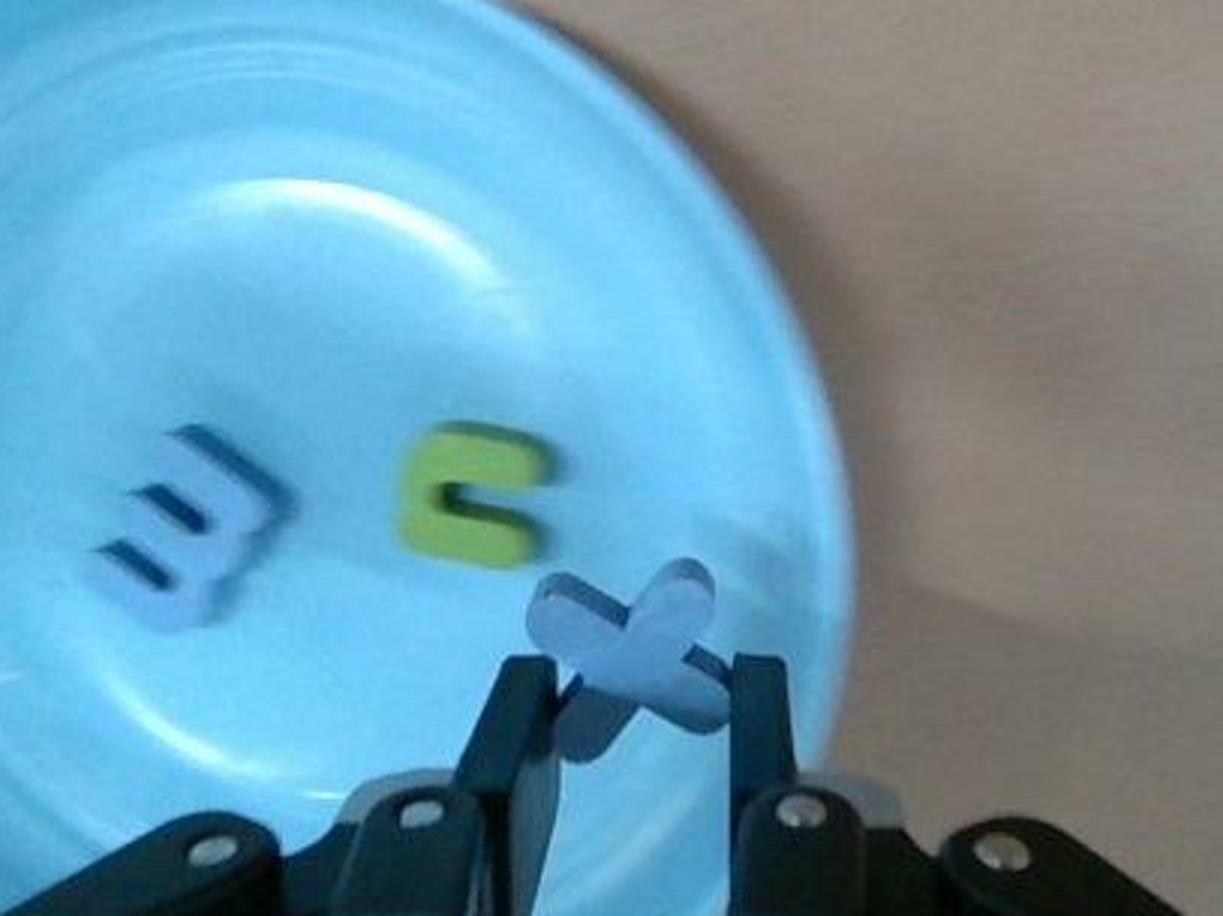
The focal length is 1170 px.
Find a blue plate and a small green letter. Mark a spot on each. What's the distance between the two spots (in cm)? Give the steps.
Blue plate: at (259, 187), depth ≈ 20.0 cm
Small green letter: at (452, 458), depth ≈ 19.9 cm
Offset in the image plane ≈ 5.7 cm
Depth offset = 20.0 − 19.9 = 0.1 cm
Distance = √(offset in the image plane² + depth offset²) = √(5.7² + 0.1²) = 5.7 cm
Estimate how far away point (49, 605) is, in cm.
22.0
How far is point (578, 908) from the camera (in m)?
0.204
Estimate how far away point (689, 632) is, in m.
0.148
